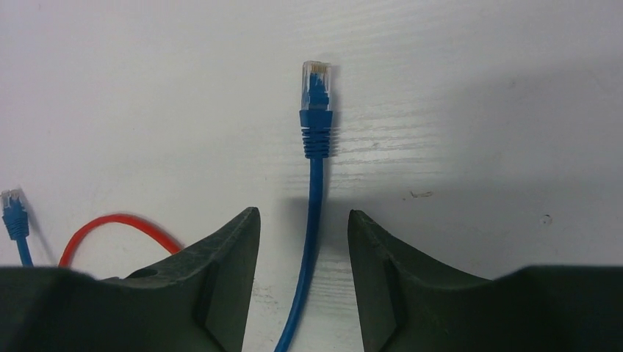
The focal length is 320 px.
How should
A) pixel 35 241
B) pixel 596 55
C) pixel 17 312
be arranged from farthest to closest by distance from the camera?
pixel 35 241 → pixel 596 55 → pixel 17 312

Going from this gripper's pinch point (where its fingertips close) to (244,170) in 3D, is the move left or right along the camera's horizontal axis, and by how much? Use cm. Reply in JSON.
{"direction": "left", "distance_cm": 3.3}

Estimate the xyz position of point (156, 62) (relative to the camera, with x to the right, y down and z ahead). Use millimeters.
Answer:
(-94, -70, 195)

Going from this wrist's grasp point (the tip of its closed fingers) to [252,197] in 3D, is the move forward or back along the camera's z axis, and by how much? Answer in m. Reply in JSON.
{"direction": "forward", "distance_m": 0.026}

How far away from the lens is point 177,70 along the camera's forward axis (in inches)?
7.41

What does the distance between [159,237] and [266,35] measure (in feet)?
0.460

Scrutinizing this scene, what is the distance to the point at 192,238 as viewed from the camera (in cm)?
19.6

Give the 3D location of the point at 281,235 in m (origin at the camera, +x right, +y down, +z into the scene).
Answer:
(-0.015, 0.032, 0.170)

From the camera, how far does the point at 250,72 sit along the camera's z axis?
0.168 metres

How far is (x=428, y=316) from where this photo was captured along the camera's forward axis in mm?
52

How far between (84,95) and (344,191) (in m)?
0.203

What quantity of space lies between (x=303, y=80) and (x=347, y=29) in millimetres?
30

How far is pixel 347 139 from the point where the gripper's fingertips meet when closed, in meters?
0.041

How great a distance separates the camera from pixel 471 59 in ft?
0.413

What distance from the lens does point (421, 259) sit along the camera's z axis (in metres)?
0.085

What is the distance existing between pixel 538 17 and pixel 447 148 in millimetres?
56

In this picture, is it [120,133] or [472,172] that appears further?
[120,133]

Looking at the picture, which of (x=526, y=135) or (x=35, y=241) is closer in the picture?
(x=526, y=135)

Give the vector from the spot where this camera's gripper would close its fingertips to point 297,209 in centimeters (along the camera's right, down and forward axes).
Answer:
(-0.3, -0.1, 1.5)

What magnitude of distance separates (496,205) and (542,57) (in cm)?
5.8

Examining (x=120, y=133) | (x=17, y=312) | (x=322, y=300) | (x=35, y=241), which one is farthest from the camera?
(x=35, y=241)

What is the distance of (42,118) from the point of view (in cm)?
24.9

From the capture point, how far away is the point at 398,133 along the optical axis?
0.140 m

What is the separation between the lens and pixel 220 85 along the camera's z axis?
0.177 metres

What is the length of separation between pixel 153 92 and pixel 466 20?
0.176m

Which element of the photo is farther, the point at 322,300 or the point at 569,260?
the point at 322,300

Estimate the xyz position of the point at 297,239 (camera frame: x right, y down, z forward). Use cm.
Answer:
(-0.6, 3.3, 16.6)
